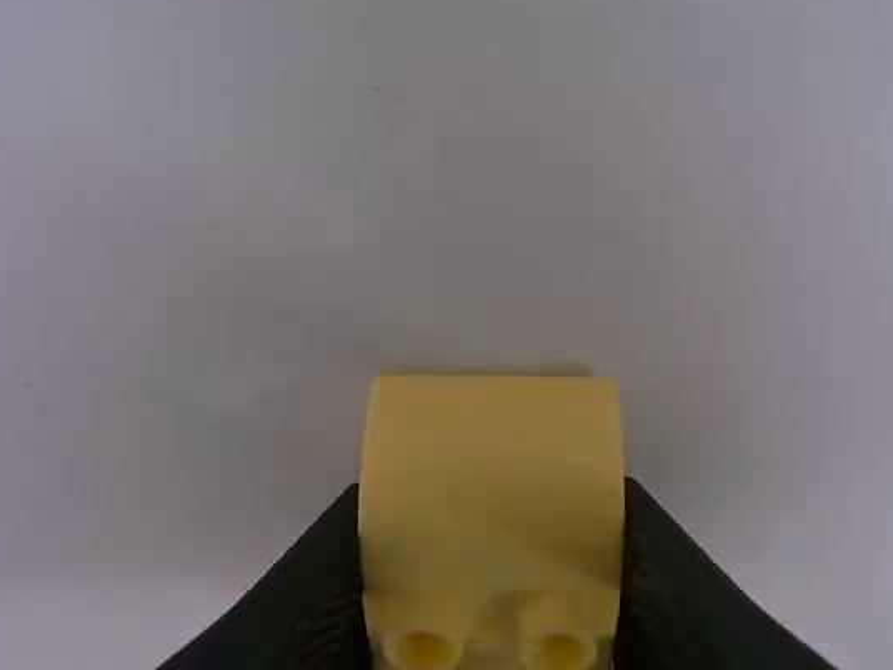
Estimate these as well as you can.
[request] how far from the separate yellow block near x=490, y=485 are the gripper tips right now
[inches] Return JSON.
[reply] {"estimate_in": 0.7}
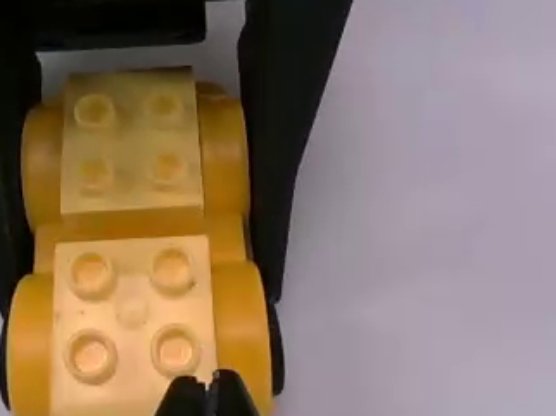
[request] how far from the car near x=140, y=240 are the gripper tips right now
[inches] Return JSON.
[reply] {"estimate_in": 2.1}
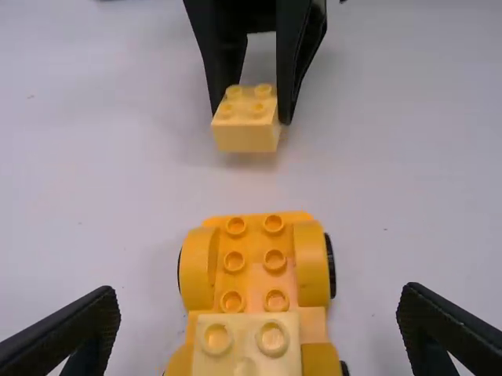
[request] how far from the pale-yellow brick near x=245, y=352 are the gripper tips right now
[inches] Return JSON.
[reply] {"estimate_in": 0.6}
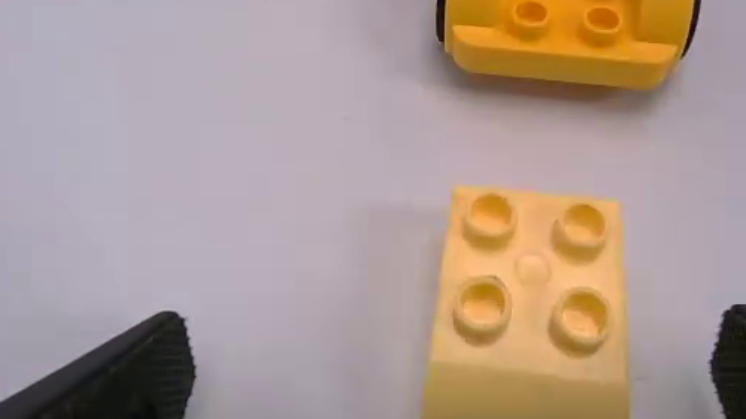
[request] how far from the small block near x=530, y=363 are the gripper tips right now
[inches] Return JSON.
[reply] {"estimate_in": 0.5}
